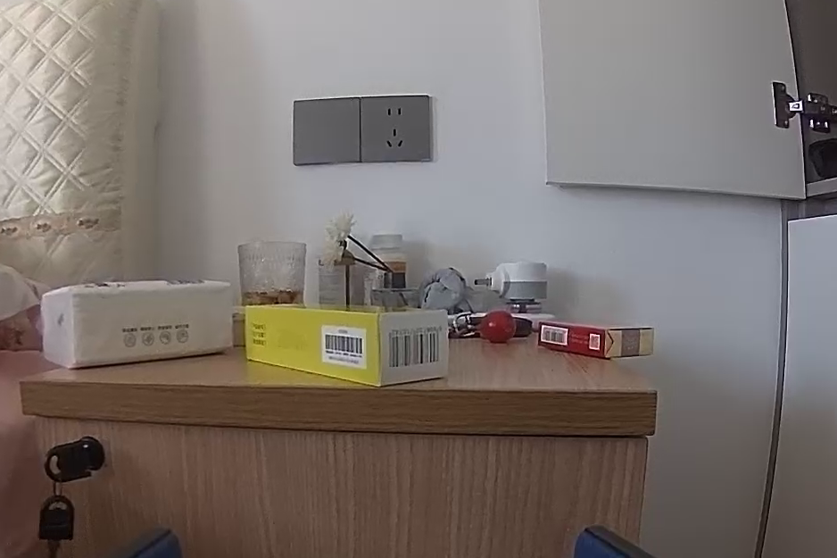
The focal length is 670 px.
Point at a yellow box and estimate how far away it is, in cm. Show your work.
Location: (365, 345)
Endpoints: (344, 378), (346, 310)
Apparent size = sqrt((346 - 344)^2 + (378 - 310)^2) = 68 px
Real size: about 3.9 cm
Distance from the camera = focal length * real size / apparent size = 670 * 3.9 / 68 = 38.4 cm
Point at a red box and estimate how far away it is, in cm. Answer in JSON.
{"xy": [568, 337], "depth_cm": 50.0}
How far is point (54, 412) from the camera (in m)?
0.398
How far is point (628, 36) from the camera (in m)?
0.700
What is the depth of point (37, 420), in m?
0.406
